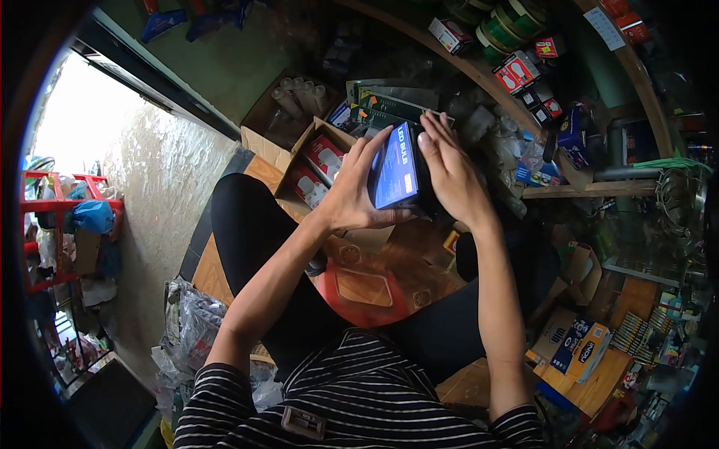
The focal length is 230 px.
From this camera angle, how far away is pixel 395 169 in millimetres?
290

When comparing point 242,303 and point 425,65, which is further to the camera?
point 425,65

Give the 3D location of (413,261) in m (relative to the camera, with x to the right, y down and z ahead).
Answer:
(0.183, 0.134, 0.997)

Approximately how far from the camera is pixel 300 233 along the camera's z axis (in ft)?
1.069

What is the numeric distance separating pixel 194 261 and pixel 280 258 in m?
0.901

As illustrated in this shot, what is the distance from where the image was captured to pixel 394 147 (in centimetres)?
29.1

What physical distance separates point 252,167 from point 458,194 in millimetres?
889

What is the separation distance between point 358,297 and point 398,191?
0.773m

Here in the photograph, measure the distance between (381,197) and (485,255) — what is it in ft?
0.511

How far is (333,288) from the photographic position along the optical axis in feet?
2.084

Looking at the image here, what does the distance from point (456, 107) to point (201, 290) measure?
4.430 ft

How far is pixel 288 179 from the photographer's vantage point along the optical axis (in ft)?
2.039

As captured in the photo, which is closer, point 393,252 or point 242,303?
point 242,303

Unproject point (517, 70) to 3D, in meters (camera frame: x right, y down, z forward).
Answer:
(0.321, -0.354, 0.337)

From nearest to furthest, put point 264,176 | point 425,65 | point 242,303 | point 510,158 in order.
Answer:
1. point 242,303
2. point 425,65
3. point 510,158
4. point 264,176

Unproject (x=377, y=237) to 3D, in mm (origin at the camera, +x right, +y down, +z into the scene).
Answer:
(16, 21, 718)

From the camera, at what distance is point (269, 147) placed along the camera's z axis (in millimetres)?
683

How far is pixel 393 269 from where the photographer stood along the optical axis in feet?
3.272

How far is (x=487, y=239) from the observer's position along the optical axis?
0.252 metres

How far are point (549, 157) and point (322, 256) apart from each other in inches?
29.41

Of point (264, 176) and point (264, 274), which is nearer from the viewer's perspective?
point (264, 274)

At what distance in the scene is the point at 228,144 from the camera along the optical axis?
34.93 inches

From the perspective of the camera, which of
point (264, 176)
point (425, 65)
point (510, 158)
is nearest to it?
point (425, 65)
